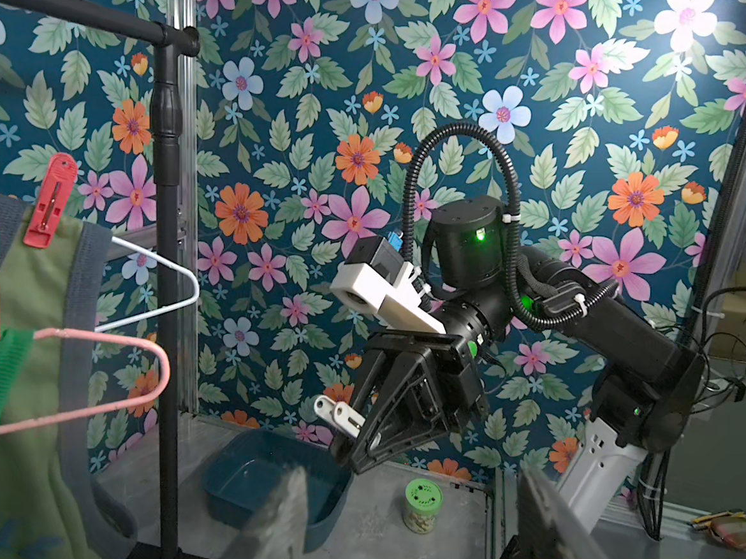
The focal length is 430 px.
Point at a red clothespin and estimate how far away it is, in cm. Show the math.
Location: (63, 168)
Endpoints: (37, 248), (68, 154)
Size in the image = sqrt((68 - 37)^2 + (248 - 154)^2) = 99 px
Real size ≈ 5.9 cm
Distance from the camera = focal length * real size / size in the image = 430 * 5.9 / 99 = 25.6 cm
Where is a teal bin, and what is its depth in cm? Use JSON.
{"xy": [245, 471], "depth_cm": 82.6}
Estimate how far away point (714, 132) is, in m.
0.694
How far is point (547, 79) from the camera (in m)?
0.721
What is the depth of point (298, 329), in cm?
95.0
